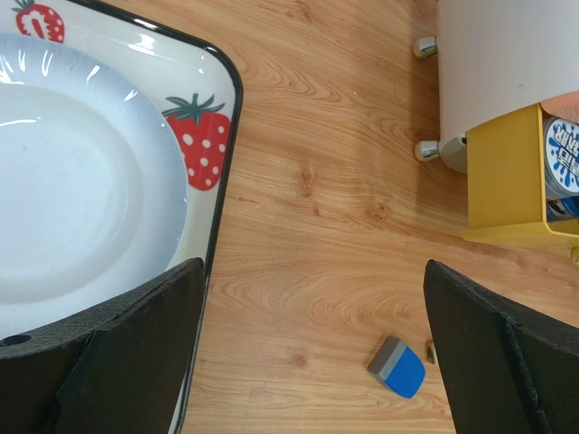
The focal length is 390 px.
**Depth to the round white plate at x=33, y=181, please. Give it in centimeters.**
It's 29 centimeters away.

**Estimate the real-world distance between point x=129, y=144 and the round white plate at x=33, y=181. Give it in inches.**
Approximately 3 inches.

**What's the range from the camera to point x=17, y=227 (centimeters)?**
28 centimeters.

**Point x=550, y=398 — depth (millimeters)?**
Roughly 65 millimeters from the viewpoint.

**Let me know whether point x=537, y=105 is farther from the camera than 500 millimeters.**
no

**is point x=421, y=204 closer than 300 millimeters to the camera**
no

